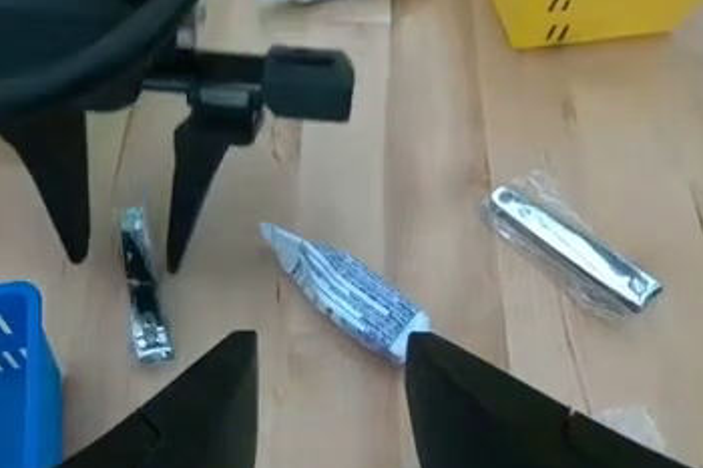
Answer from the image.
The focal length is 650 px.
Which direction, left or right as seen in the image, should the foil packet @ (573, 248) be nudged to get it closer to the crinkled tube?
left
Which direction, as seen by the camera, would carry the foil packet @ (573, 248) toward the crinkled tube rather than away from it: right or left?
left
